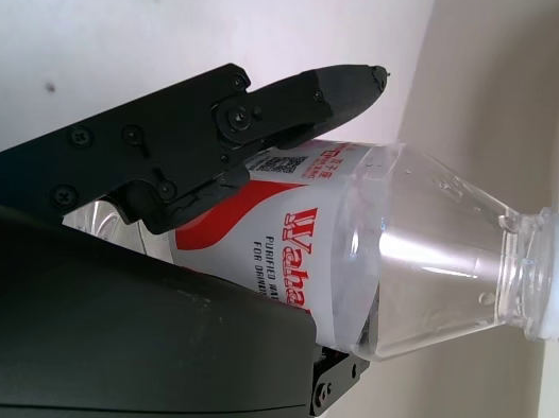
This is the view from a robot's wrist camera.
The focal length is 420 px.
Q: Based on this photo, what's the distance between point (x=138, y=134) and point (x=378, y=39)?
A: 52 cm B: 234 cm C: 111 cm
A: A
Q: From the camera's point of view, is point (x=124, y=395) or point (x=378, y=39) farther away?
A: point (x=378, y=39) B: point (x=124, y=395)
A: A
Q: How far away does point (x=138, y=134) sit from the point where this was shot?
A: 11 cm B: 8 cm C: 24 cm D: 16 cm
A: B
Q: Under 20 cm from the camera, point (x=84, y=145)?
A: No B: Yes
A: B
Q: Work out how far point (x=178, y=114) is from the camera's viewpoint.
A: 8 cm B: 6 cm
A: A
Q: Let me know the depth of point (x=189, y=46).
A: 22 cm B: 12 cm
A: A
